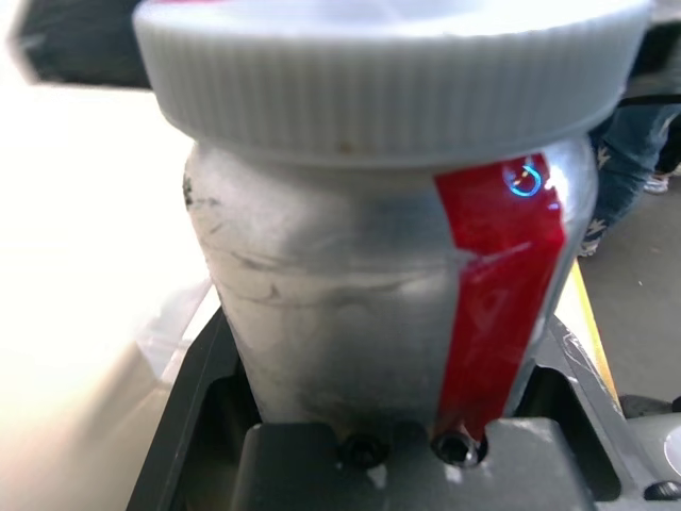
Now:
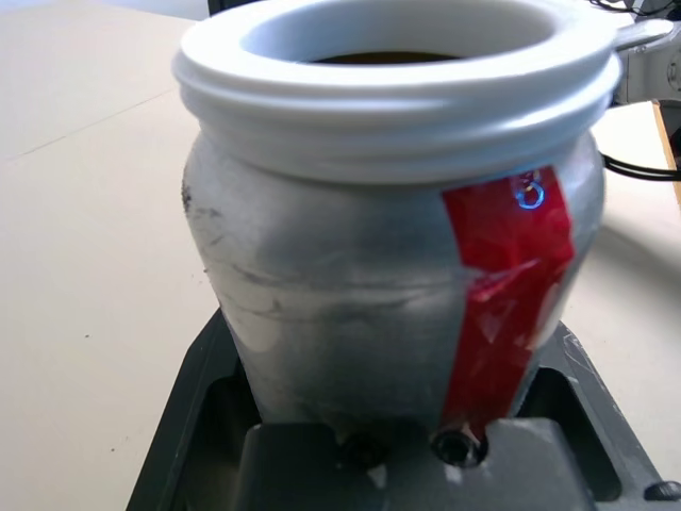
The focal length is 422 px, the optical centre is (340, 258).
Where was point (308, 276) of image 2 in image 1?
moved
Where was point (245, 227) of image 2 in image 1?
moved
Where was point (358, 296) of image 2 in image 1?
moved
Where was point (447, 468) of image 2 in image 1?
on the gripper
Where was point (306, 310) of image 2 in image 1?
moved
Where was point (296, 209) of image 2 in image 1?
moved
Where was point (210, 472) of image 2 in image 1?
on the gripper
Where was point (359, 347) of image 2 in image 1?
moved
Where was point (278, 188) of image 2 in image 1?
moved
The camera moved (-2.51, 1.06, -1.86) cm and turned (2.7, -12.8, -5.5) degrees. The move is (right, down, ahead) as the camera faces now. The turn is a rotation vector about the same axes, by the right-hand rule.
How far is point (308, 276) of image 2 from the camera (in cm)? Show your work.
In image 1: it moved, so can't triangulate
Estimated depth ≈ 5.7 cm
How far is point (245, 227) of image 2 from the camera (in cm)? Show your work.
In image 1: it moved, so can't triangulate
Estimated depth ≈ 5.8 cm
